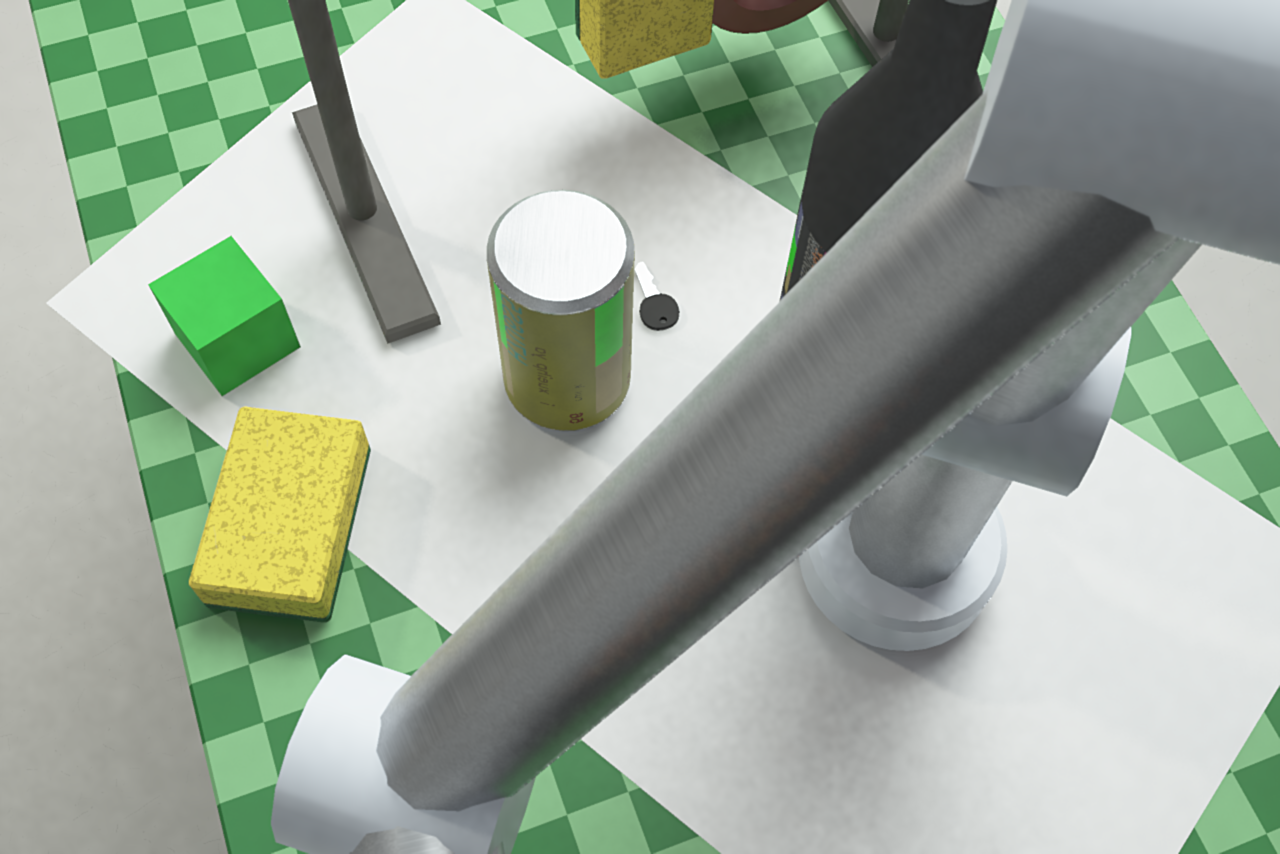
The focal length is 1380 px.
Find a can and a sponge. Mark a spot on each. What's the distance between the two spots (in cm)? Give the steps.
Can: pixel (563, 307), depth ≈ 59.9 cm
Sponge: pixel (282, 515), depth ≈ 64.9 cm
Offset across the image ≈ 16.4 cm
Depth offset = 64.9 - 59.9 = 5.0 cm
Distance = sqrt(offset across the image^2 + depth offset^2) = sqrt(16.4^2 + 5.0^2) = 17.1 cm
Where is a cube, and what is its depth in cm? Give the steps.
Location: (226, 315)
Edges: (191, 258), (262, 370)
Size in pixels = sqrt((262 - 191)^2 + (370 - 258)^2) = 133 px
Real size ≈ 6.6 cm
Distance = focal length * real size / size in pixels = 1380 * 6.6 / 133 = 68.5 cm
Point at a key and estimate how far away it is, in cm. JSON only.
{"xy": [655, 303], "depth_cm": 73.8}
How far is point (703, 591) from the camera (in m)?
0.391
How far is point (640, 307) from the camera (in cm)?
73.6
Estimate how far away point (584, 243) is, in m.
0.612
